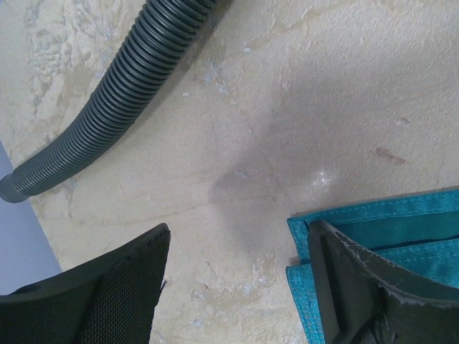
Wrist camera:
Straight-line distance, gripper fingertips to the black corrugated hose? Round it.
approx 4 inches
